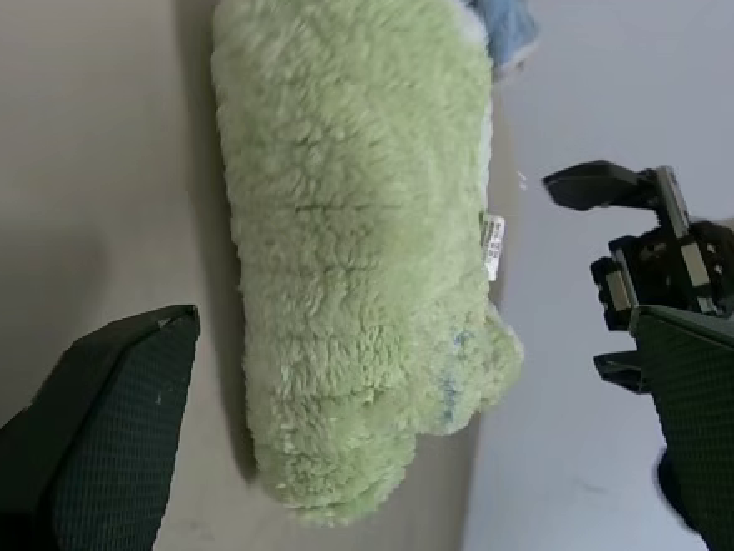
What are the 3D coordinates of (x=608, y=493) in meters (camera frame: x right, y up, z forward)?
(0.284, -0.257, 0.774)

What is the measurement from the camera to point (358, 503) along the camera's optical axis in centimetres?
15.6

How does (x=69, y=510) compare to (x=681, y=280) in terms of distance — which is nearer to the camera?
(x=69, y=510)

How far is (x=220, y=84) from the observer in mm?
139

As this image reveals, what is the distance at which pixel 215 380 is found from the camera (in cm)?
14.9

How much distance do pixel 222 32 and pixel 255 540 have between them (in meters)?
0.120

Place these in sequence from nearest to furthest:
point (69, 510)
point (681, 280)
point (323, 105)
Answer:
point (69, 510) → point (323, 105) → point (681, 280)

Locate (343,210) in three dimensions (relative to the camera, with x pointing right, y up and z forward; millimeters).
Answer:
(-5, 13, 133)

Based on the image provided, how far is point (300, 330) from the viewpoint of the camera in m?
0.140

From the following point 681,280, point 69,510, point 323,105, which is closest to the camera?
point 69,510

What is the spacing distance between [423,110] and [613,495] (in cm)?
74.2

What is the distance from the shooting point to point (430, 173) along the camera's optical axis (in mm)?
153

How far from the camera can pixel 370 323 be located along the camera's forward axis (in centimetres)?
14.0

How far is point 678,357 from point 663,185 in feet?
0.809

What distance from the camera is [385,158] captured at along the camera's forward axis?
0.134 metres

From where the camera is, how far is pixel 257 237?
0.140 meters

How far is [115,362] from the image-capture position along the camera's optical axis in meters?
0.073

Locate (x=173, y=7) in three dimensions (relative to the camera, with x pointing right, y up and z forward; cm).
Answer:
(-4.4, 6.1, 14.6)

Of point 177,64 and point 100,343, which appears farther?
point 177,64

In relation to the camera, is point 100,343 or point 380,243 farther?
point 380,243

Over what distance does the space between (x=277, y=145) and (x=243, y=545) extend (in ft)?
0.315
